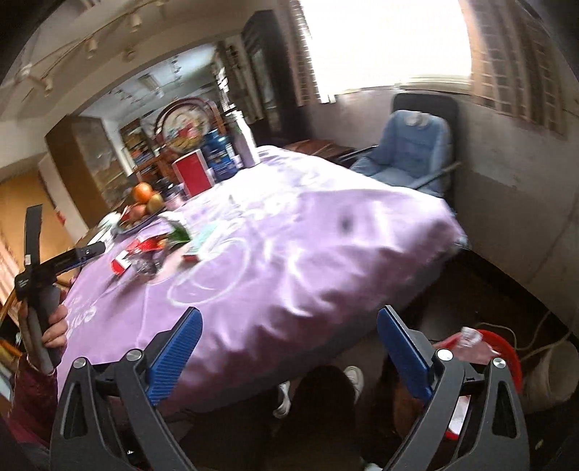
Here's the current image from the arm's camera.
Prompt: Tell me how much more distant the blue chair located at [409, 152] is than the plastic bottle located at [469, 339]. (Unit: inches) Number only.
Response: 24.5

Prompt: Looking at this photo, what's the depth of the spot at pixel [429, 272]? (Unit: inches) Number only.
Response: 10.5

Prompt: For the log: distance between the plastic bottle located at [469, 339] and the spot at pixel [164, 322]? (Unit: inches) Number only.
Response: 19.8

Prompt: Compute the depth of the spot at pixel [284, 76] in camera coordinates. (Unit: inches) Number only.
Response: 59.5

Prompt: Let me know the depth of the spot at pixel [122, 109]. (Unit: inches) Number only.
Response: 106.1

